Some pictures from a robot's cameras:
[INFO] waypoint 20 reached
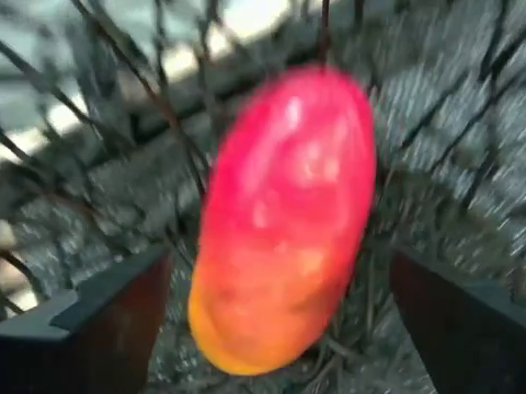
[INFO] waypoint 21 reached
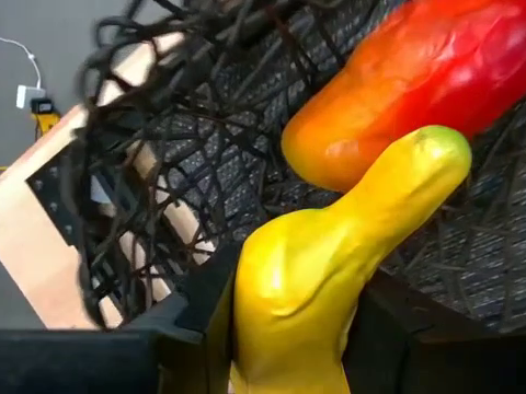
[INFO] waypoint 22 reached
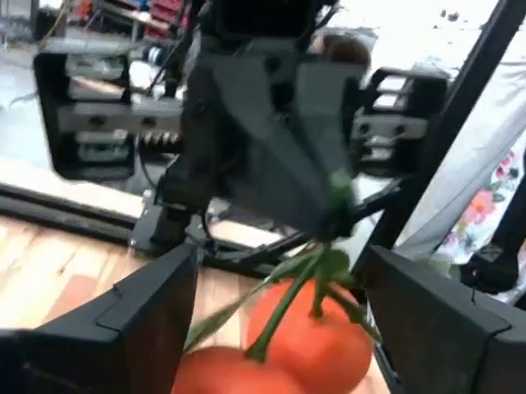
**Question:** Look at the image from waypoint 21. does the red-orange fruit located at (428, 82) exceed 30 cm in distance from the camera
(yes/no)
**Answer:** no

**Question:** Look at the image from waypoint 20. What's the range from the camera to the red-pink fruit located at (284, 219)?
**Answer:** It's roughly 12.4 cm from the lens.

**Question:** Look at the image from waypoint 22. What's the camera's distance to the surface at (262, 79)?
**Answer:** I'd say 14.7 cm.

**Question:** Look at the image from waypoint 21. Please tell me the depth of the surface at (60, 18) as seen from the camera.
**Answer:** Maybe 114.3 cm.

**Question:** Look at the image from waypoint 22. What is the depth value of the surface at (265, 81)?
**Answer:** About 14.8 cm from the camera.

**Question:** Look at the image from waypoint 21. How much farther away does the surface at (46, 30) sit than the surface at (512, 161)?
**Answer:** The gap is 97.5 cm.

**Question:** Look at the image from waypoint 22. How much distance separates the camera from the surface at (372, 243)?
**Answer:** 63.9 cm from the camera.

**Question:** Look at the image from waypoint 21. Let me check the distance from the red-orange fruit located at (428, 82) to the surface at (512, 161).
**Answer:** My estimate is 8.0 cm.

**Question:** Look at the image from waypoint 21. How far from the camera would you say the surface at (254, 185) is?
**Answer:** That's 22.6 cm.

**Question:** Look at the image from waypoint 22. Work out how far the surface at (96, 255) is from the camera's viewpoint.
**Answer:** 54.6 cm, roughly.

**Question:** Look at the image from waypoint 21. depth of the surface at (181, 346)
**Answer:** About 4.6 cm.

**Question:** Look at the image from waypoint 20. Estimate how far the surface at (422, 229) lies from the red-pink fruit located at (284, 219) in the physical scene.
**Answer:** Roughly 8.1 cm in a straight line.

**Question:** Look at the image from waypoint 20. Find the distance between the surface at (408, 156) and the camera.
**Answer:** Approximately 16.8 cm.

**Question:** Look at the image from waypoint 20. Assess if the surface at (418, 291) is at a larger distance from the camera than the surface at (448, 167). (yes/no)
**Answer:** no

